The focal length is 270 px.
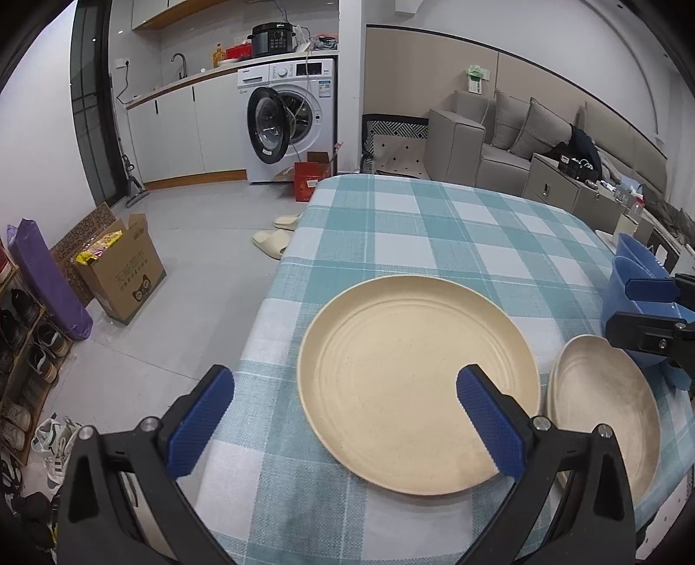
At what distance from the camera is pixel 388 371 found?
0.208 metres

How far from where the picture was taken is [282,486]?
14.0 centimetres

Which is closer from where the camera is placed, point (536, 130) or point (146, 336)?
point (146, 336)

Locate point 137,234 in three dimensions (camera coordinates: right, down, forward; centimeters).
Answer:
(-78.4, -20.3, 76.6)

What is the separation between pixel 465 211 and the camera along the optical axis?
0.440 meters

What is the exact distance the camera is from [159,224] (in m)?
1.359

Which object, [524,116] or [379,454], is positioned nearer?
[379,454]

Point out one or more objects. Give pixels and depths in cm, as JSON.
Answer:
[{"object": "table", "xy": [435, 226], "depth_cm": 38.9}, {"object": "big plate", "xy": [417, 383], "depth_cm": 20.0}]

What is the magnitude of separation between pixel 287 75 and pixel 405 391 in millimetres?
1670

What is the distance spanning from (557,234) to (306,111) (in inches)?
57.81

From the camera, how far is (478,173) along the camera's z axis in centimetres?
126.3

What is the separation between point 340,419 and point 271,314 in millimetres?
125

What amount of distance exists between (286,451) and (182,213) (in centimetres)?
173.8

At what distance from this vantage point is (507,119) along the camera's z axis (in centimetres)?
132.5

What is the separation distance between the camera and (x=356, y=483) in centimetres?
14.5

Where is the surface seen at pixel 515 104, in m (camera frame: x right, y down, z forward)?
(1.183, -1.278, 1.235)

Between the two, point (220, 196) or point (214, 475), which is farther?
point (220, 196)

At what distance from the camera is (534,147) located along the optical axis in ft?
4.154
